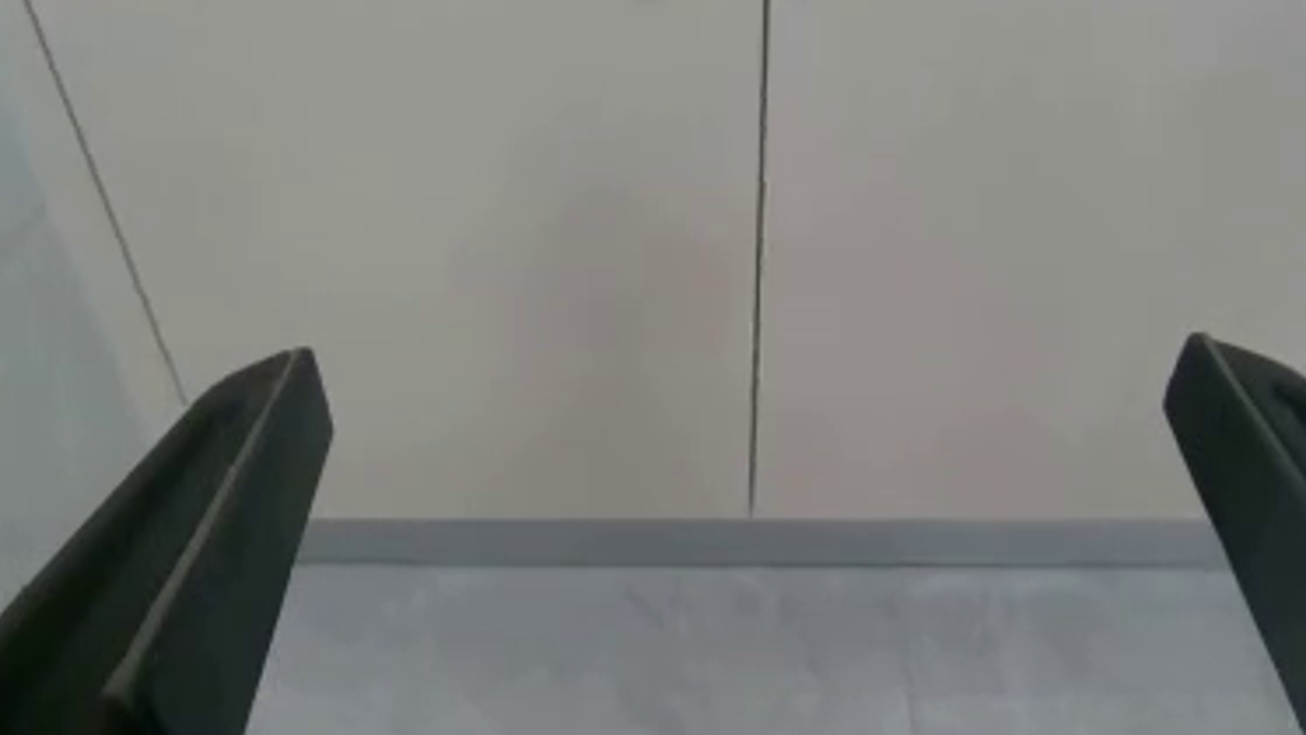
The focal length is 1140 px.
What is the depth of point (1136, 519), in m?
0.865
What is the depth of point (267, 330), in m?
0.742
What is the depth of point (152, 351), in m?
0.749
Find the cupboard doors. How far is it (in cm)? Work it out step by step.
Location: (428, 141)
Edges: (96, 154), (758, 154)
Span in the image = 758 - 96 = 662 px
Physical span ~ 38.0 cm
Depth = focal length * physical span / span in the image = 1140 * 38.0 / 662 = 65.4 cm
